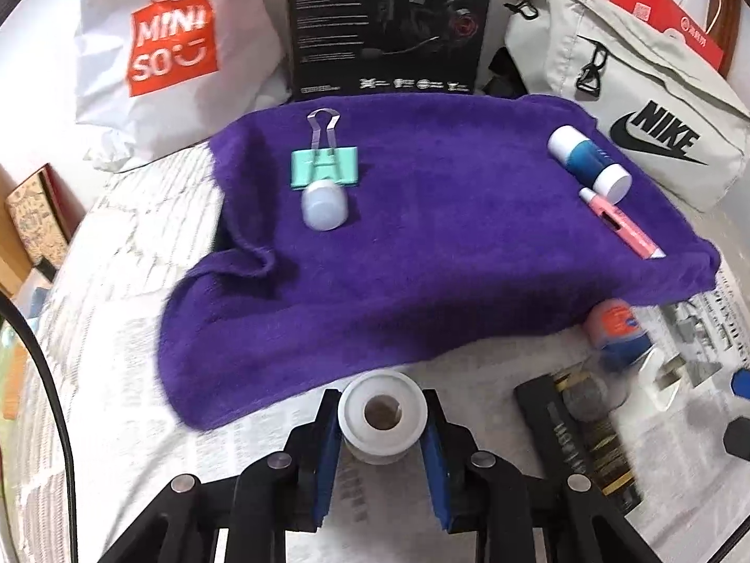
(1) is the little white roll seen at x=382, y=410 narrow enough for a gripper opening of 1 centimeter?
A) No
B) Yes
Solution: A
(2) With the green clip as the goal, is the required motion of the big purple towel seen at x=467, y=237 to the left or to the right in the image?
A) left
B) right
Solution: A
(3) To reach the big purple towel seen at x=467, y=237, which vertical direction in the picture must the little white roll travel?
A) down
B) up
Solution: B
